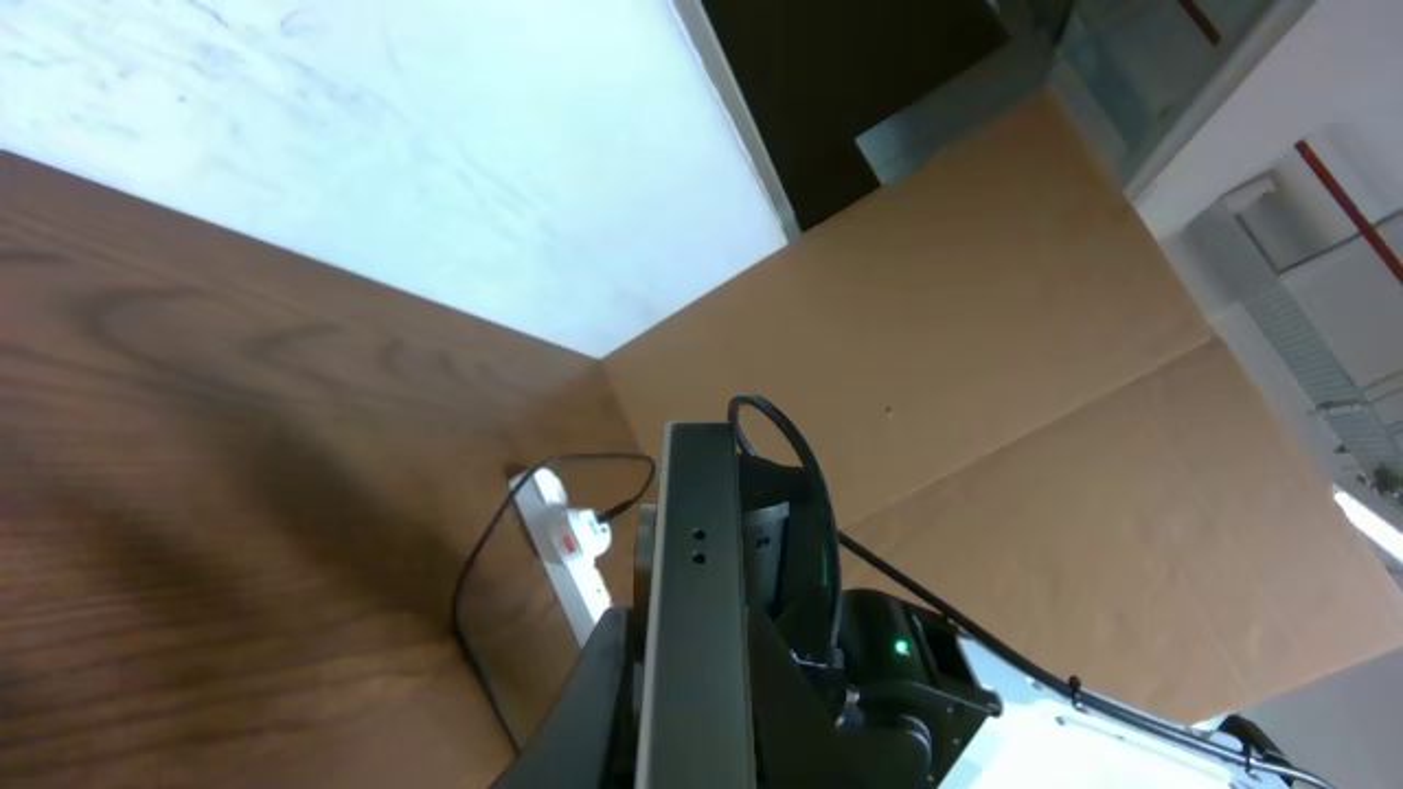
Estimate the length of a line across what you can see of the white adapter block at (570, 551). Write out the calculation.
Physical size: about 6.7 cm
Opposite edges: (544, 564), (610, 534)
Apparent size = sqrt((610 - 544)^2 + (564 - 534)^2) = 72 px
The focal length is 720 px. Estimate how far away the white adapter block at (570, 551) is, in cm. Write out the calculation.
Distance = focal length * physical size / apparent size = 720 * 6.7 / 72 = 67.0 cm
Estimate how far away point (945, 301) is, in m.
0.977
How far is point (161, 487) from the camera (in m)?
0.368
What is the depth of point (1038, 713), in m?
0.308
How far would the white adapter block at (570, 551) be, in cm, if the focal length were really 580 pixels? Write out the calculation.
Distance = focal length * physical size / apparent size = 580 * 6.7 / 72 = 54.0 cm
